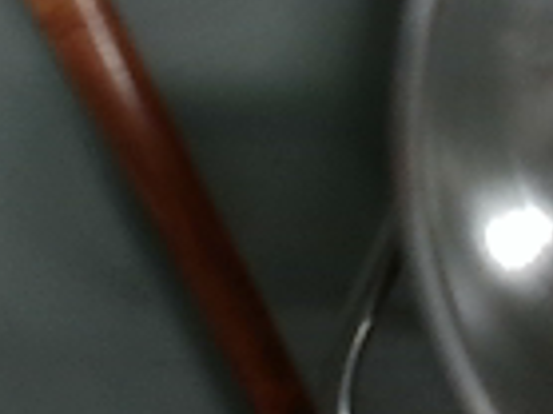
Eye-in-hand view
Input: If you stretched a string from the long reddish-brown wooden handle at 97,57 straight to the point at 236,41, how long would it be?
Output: 2.0 centimeters.
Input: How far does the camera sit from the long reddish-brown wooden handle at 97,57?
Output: 16.4 centimeters.
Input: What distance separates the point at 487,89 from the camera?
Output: 16.3 centimeters.
